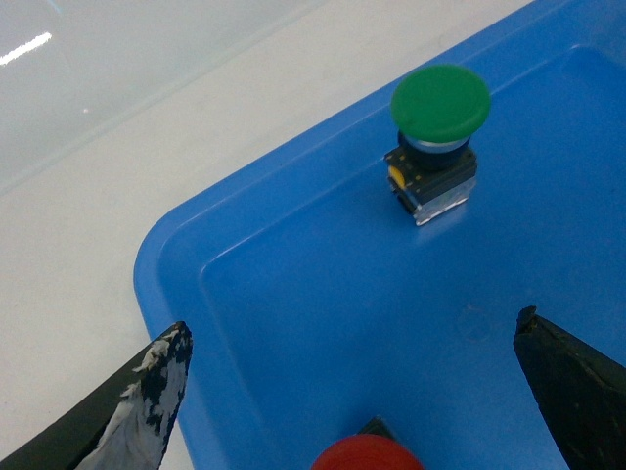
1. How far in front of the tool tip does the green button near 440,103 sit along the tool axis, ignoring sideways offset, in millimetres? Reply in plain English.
The axial distance from the jaws to the green button near 440,103 is 85 mm.
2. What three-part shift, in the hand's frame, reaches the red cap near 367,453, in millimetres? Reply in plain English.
The hand-frame displacement from the fingertips to the red cap near 367,453 is 3 mm right, 35 mm down and 10 mm back.
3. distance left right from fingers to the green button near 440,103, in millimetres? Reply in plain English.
The sideways correction needed to align the end effector with the green button near 440,103 is 37 mm right.
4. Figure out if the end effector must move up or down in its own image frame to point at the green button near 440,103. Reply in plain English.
In the camera picture, the vertical way to aim at the green button near 440,103 is up.
